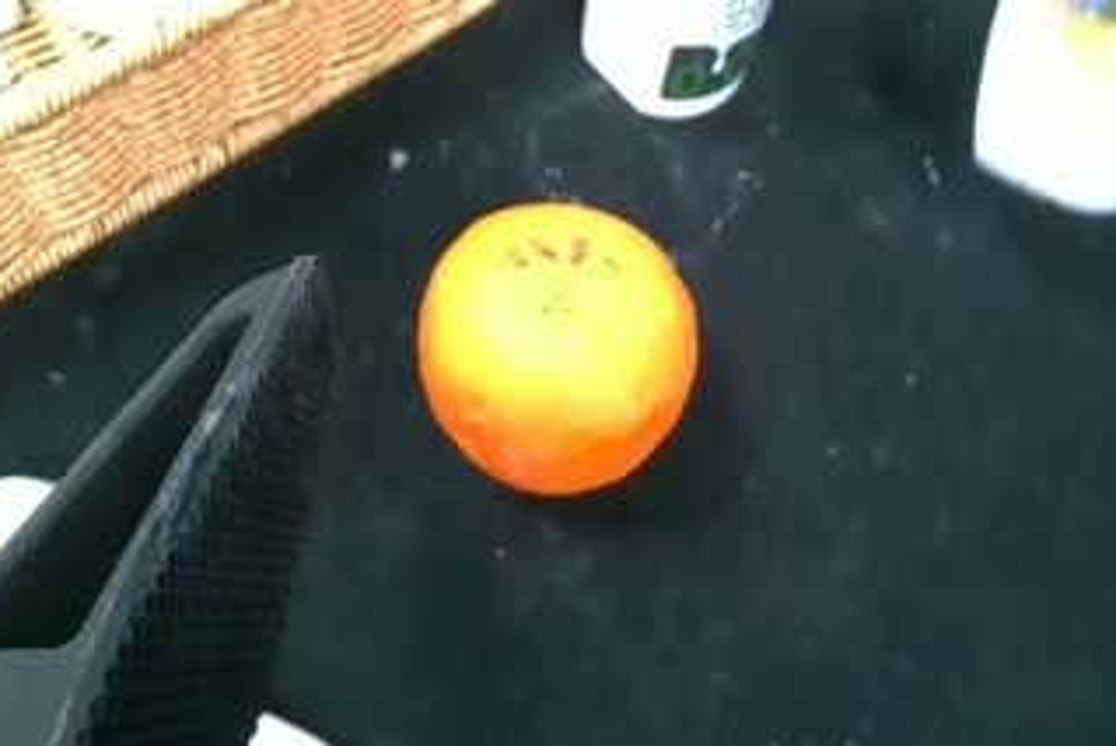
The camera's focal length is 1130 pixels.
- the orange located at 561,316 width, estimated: 7 centimeters.
